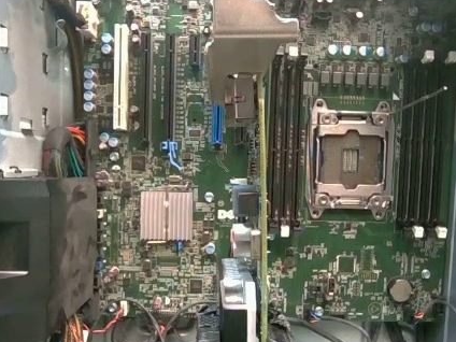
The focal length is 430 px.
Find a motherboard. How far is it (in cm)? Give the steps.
Pixel: (358, 95)
Opposite edges: (99, 144), (451, 144)
Span in pixels = 451 - 99 = 352 px
Actual span ≈ 30.3 cm
Depth = focal length × actual span / span in pixels = 430 × 30.3 / 352 = 37.0 cm
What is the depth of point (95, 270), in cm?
36.3
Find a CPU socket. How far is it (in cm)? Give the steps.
Pixel: (348, 166)
Opposite edges: (348, 208), (351, 111)
Span in pixels = √((351 - 348)² + (208 - 111)²) = 97 px
Actual span ≈ 8.3 cm
Depth = focal length × actual span / span in pixels = 430 × 8.3 / 97 = 36.8 cm
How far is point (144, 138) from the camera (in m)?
0.36
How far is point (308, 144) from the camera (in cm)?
36.4
